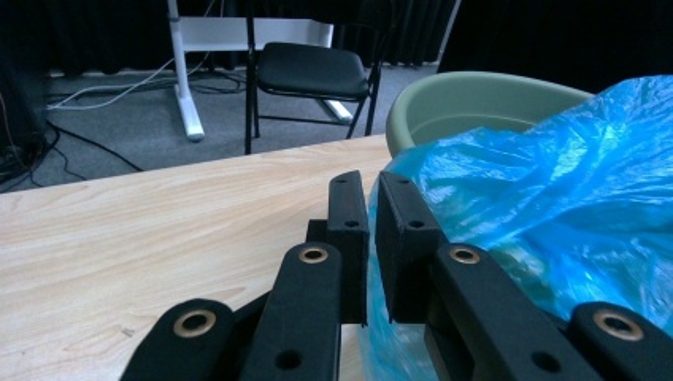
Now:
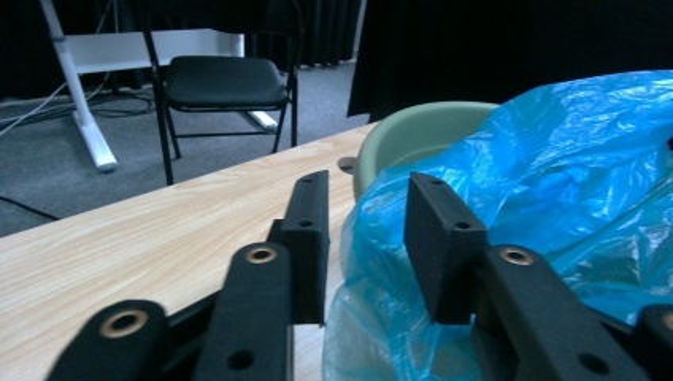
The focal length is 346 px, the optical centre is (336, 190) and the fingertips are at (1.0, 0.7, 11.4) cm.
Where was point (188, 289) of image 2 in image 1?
[263, 245]
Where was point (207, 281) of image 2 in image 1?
[281, 242]
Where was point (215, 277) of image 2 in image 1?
[288, 239]
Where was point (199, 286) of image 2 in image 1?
[274, 244]
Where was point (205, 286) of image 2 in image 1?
[280, 245]
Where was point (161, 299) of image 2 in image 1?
[239, 249]
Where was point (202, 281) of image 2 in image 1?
[277, 241]
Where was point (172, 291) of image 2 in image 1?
[249, 244]
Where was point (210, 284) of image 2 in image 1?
[283, 245]
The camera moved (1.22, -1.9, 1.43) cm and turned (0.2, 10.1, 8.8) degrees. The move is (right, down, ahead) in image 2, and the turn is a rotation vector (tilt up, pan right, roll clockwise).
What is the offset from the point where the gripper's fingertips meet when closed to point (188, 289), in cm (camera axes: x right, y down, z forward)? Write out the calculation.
In image 1: (263, 245)
Lens distortion: small
Without the rotation = (263, 245) rotated by (-0.2, -10.1, -8.8) degrees = (206, 265)
Disparity in y = 265 − 289 = -24 px
Pixels from centre = 265 − 190 = 75 px
Depth = (focal length × move down − pixels from centre × move ahead) ÷ disparity = (346 × (-1.9) − 75 × 1.43) ÷ (-24) = (-657.4 − 107.25) ÷ (-24) = -764.65 ÷ (-24) = 31.9 cm
Right of the camera = (x − centre x) × depth ÷ focal length = (188 − 336) × 31.9 ÷ 346 = -13.6 cm
Down from the camera = (y − centre y) × depth ÷ focal length = (289 − 190) × 31.9 ÷ 346 = 9.1 cm
Offset = (right, down, depth) − fingertips = (-13.6, 9.1, 31.9) − (1.0, 0.7, 11.4) = (-14.6, 8.4, 20.5) cm
Would closing now pinch that exact spot? no
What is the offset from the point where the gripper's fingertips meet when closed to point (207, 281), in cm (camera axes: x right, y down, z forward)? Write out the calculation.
In image 1: (281, 242)
Lens distortion: small
Without the rotation = (281, 242) rotated by (-0.2, -10.1, -8.8) degrees = (225, 258)
Disparity in y = 258 − 281 = -23 px
Pixels from centre = 258 − 190 = 68 px
Depth = (focal length × move down − pixels from centre × move ahead) ÷ disparity = (346 × (-1.9) − 68 × 1.43) ÷ (-23) = (-657.4 − 97.24) ÷ (-23) = -754.64 ÷ (-23) = 32.8 cm
Right of the camera = (x − centre x) × depth ÷ focal length = (207 − 336) × 32.8 ÷ 346 = -12.2 cm
Down from the camera = (y − centre y) × depth ÷ focal length = (281 − 190) × 32.8 ÷ 346 = 8.6 cm
Offset = (right, down, depth) − fingertips = (-12.2, 8.6, 32.8) − (1.0, 0.7, 11.4) = (-13.2, 7.9, 21.4) cm
Would closing now pinch that exact spot? no
